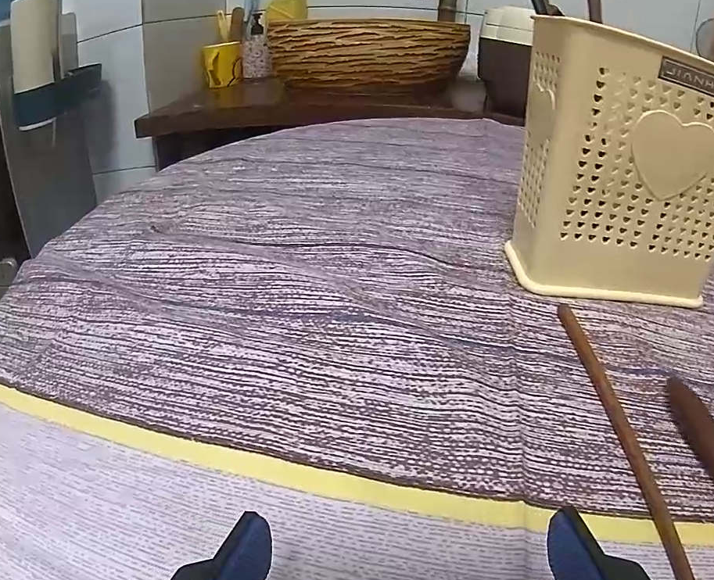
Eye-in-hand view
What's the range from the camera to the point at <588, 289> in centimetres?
26.0 cm
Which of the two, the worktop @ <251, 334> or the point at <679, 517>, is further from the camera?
the worktop @ <251, 334>
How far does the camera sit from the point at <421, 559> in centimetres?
13.3 cm
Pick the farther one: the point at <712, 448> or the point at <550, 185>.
the point at <550, 185>
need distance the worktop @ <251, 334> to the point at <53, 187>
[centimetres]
81.1 cm
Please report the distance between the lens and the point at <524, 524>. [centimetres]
14.1 cm
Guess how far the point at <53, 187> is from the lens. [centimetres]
78.6 cm
